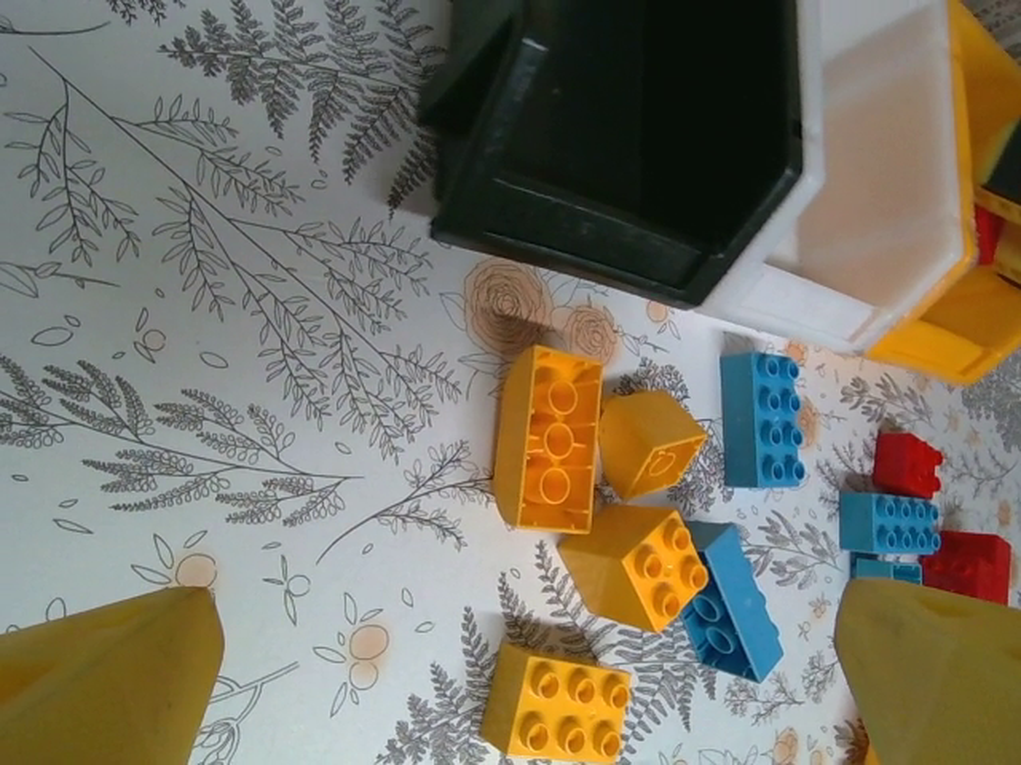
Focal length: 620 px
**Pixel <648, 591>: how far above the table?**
38 mm

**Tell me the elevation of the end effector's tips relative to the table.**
121 mm

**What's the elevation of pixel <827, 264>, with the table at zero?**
17 mm

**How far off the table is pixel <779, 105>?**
73 mm

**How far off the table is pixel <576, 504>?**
20 mm

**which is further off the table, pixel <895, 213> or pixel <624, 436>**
pixel <895, 213>

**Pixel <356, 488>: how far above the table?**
0 mm

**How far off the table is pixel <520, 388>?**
16 mm

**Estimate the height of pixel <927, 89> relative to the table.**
71 mm

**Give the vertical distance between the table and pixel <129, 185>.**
0 mm

